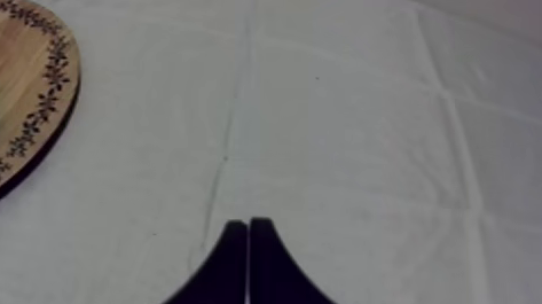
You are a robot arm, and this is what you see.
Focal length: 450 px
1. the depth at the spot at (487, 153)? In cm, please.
42.4 cm.
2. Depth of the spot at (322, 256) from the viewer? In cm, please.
30.5 cm.
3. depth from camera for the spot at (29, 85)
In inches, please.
13.1 in.
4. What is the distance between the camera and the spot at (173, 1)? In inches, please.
18.7 in.
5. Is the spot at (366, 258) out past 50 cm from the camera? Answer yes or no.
No.
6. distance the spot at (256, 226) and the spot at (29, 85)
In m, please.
0.309 m.
